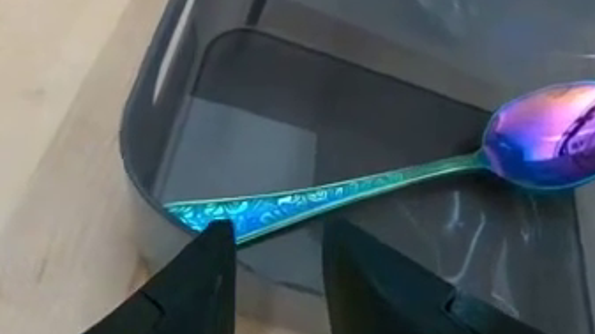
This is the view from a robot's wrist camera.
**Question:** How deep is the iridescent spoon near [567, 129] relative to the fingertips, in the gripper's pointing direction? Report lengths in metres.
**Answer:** Approx. 0.110 metres

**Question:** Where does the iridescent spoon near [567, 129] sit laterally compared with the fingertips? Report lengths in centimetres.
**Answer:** 11.7 centimetres right

